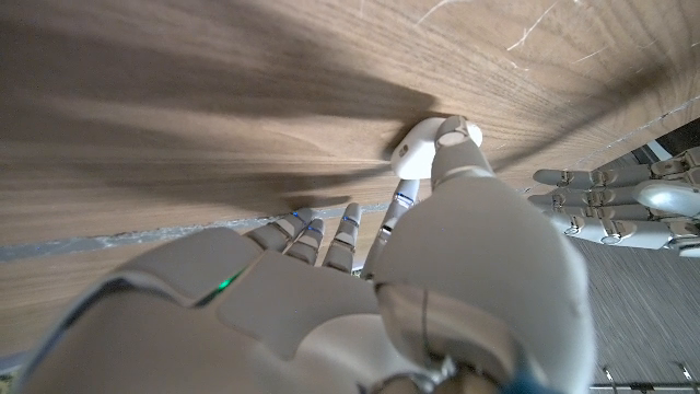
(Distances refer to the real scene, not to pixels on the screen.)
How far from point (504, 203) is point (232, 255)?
0.08 m

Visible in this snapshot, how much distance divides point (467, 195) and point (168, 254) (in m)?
0.08

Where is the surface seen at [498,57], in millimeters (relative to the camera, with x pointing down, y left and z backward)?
(-62, -65, -110)

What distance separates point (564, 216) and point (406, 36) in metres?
0.28

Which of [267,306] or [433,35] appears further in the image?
[433,35]

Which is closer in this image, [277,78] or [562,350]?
[562,350]

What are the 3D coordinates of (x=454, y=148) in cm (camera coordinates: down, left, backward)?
(-2.0, -3.7, -9.0)

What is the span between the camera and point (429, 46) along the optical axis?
9.0 centimetres

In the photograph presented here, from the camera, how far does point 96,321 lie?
5.2 centimetres

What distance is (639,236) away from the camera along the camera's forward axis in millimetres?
223

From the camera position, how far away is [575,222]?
0.831 feet

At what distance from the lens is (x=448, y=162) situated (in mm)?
84

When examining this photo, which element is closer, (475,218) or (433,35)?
(475,218)

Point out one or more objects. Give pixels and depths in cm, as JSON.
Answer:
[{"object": "case", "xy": [412, 155], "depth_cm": 11.7}]

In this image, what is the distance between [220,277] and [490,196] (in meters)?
0.07

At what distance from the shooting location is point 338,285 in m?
0.07

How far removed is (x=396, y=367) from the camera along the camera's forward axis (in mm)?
57

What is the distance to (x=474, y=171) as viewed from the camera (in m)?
0.08
